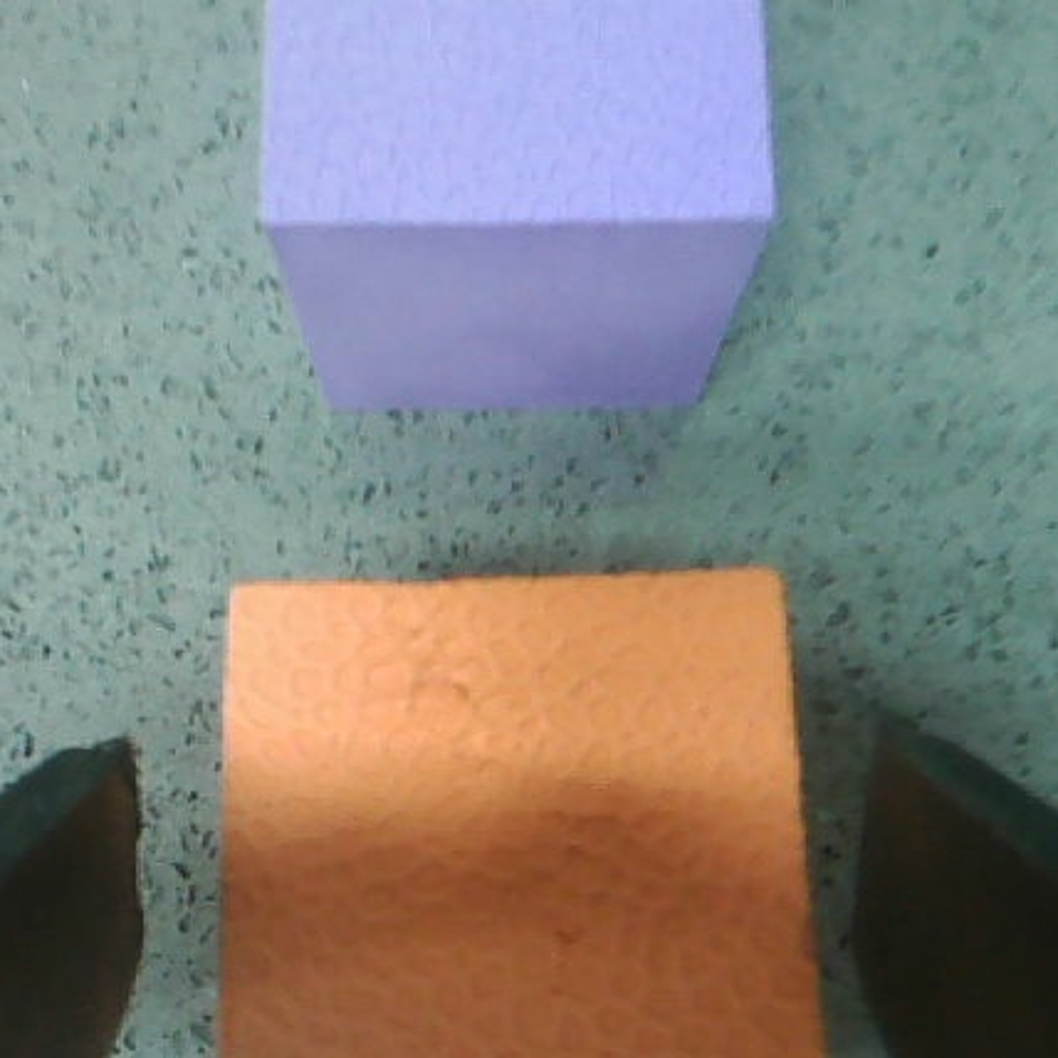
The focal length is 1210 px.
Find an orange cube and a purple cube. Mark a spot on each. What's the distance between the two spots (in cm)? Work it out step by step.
Orange cube: pixel (515, 866), depth ~ 12.2 cm
Purple cube: pixel (515, 198), depth ~ 14.3 cm
Gap across the image ~ 7.3 cm
Depth gap = 14.3 - 12.2 = 2.1 cm
Total distance = sqrt(gap across the image**2 + depth gap**2) = sqrt(7.3**2 + 2.1**2) = 7.6 cm
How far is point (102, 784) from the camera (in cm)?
10.2
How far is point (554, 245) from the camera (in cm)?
14.7
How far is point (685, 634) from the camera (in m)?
0.129
